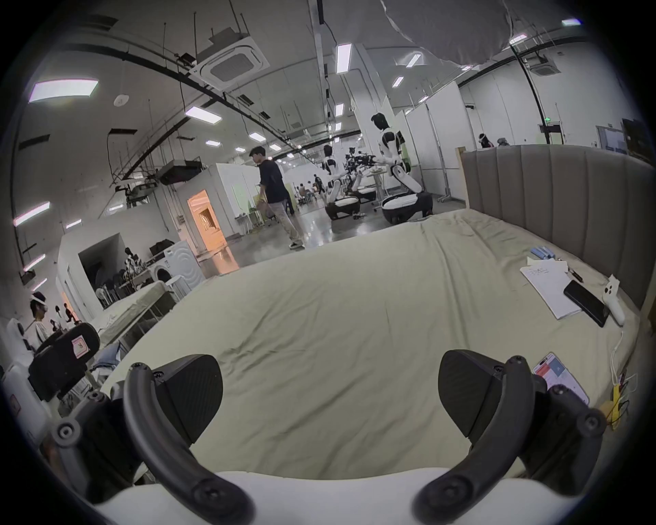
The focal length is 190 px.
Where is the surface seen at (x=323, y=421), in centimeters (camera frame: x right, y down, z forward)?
(-0.8, 26.7, 25.6)

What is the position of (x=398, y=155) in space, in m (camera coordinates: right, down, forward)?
(0.889, -1.346, 2.112)

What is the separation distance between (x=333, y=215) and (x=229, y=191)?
5185mm

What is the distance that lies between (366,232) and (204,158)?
8.551 metres

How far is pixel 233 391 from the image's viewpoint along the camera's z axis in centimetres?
34.8

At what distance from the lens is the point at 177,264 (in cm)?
228.6

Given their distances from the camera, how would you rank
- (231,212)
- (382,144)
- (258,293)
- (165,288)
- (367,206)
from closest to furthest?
(258,293) < (165,288) < (382,144) < (367,206) < (231,212)

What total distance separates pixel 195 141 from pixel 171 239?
4610mm

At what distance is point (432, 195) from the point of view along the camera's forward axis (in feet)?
11.614

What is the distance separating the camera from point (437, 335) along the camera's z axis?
34.4cm

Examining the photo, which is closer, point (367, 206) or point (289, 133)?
point (367, 206)

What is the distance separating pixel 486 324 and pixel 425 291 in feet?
0.637

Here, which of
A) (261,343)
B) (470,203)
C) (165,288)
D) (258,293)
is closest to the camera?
(261,343)

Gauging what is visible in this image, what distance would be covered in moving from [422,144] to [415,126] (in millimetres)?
416

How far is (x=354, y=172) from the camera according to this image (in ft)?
16.306

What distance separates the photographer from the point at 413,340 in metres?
0.358

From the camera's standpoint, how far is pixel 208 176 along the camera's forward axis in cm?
622.6

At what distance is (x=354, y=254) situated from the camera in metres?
0.874

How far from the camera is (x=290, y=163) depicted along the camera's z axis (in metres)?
7.476

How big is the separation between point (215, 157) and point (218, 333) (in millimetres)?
9512

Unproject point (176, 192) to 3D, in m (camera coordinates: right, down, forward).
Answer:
(-6.488, -3.019, 6.346)

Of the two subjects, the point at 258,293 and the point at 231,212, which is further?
the point at 231,212
